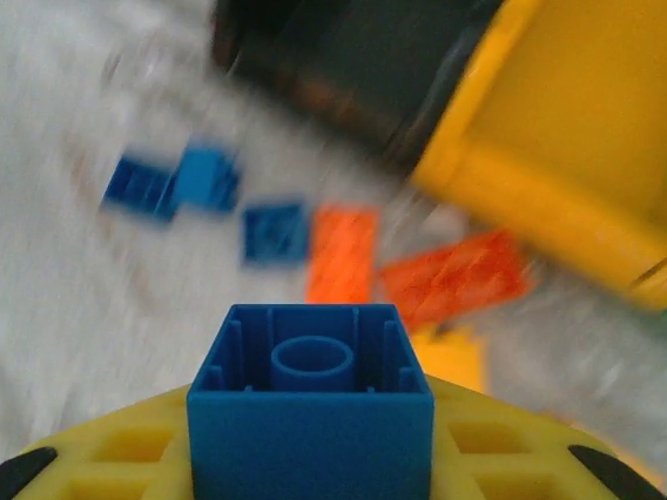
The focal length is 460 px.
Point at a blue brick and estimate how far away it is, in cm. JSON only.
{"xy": [310, 401], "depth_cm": 5.8}
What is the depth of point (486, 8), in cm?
17.5
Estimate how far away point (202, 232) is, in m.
0.25
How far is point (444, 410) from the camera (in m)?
0.07
